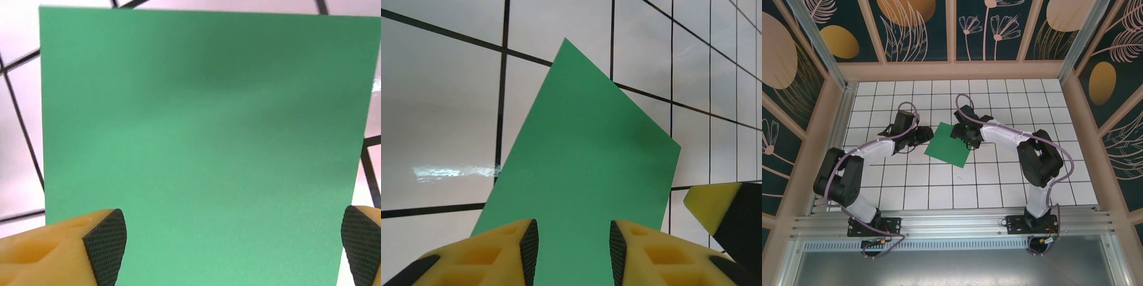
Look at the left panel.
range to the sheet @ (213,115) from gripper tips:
63 mm
